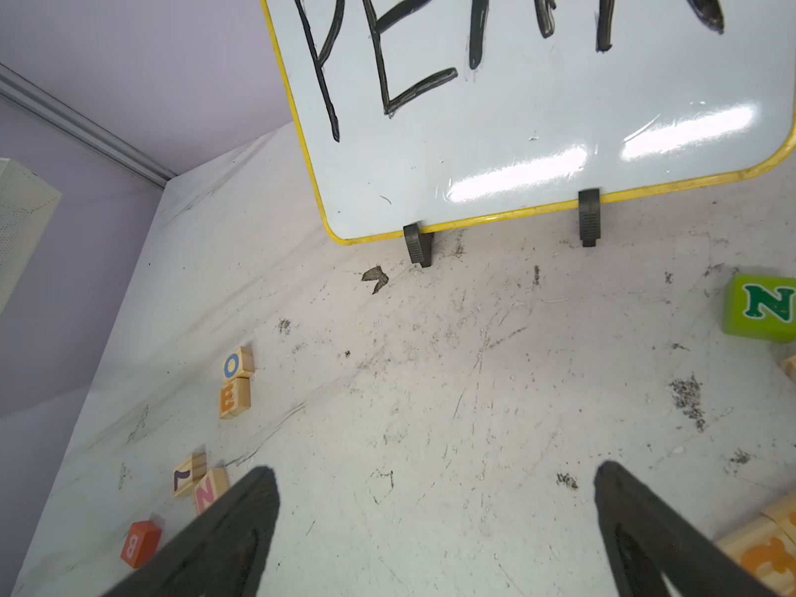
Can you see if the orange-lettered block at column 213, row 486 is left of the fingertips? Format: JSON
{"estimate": true}
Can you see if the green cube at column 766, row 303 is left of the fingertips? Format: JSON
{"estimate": false}
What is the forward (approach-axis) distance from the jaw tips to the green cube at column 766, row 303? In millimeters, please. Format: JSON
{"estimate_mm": 96}
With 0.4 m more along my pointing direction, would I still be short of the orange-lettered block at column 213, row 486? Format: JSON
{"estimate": false}
